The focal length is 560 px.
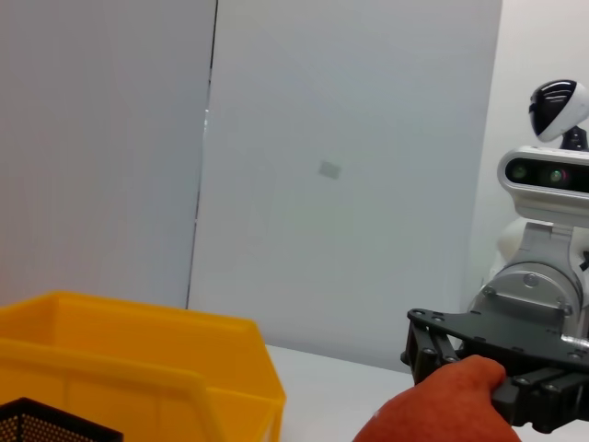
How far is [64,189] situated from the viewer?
569mm

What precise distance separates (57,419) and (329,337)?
22.50 inches

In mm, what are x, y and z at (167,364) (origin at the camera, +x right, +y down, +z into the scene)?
(-103, 120, 481)

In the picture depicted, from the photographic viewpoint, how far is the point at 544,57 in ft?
7.66

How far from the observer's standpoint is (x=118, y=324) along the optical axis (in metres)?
0.49

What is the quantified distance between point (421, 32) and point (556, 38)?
1866mm

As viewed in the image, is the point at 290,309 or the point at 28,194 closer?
the point at 28,194

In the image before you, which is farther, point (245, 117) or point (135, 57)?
point (245, 117)

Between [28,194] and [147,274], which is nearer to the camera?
[28,194]

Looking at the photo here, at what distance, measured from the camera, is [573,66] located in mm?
2308

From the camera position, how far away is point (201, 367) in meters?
0.48

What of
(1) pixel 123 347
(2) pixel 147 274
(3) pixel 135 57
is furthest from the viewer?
(2) pixel 147 274

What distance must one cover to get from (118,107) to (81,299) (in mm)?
245

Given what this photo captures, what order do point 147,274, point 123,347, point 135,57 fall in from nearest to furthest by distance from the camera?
point 123,347
point 135,57
point 147,274

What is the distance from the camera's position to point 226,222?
0.86 metres

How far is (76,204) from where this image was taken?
1.936 feet

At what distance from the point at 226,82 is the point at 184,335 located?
0.48 m

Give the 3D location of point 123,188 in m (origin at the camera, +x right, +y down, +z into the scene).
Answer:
(-0.196, -0.043, 0.672)

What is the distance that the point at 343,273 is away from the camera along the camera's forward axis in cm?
82.4

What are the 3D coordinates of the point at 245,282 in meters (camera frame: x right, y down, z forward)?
(-0.067, 0.090, 0.862)

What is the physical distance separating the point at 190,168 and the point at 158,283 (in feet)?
0.58

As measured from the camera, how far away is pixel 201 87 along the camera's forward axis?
0.83 m

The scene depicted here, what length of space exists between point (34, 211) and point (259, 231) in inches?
14.77
